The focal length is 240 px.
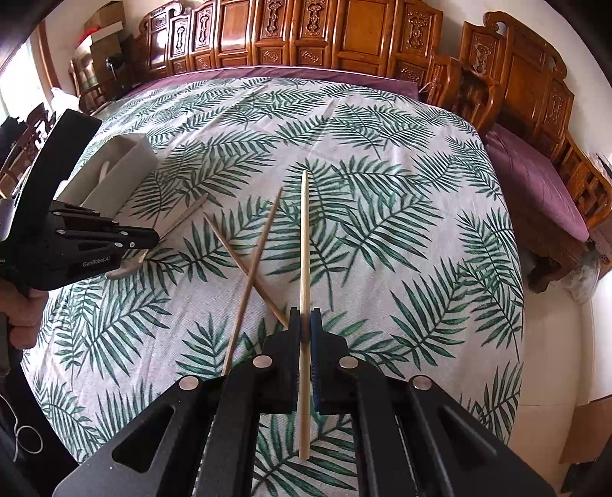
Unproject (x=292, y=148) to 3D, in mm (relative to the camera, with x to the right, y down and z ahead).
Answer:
(-16, -143, 284)

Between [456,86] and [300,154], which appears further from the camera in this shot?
[456,86]

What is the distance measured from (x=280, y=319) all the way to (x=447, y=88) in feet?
2.033

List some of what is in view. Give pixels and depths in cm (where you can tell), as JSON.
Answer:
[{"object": "purple cushion", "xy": [536, 183]}, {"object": "leaf-print cloth", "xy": [382, 213], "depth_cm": 22.7}, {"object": "tray", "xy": [134, 168], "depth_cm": 24.0}, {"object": "pale chopstick", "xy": [305, 244], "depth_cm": 15.2}, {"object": "metal spoon", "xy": [179, 220], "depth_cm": 22.6}]

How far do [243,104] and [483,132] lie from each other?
1.992 feet

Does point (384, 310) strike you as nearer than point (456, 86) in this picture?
Yes

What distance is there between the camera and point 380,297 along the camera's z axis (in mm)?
183

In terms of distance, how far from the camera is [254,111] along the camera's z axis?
1.154 feet

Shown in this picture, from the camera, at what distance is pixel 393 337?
16.5 cm

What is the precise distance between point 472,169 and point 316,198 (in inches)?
10.46

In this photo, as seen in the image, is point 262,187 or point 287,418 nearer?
point 287,418

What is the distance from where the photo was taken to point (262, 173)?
258 millimetres

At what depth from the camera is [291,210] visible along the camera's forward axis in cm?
22.9

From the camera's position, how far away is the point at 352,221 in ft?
0.727

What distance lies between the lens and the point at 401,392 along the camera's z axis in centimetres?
6.2

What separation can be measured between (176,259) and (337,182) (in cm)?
18.5

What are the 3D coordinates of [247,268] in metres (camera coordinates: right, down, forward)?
(-0.048, 0.009, 0.197)

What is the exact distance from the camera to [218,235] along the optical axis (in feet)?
0.684
